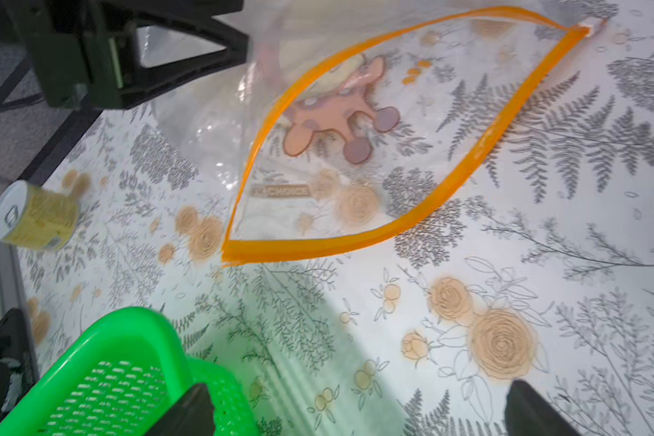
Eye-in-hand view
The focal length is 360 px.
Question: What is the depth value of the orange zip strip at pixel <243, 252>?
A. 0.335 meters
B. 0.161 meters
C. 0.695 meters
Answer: A.

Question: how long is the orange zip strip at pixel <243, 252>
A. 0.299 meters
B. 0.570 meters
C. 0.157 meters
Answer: A.

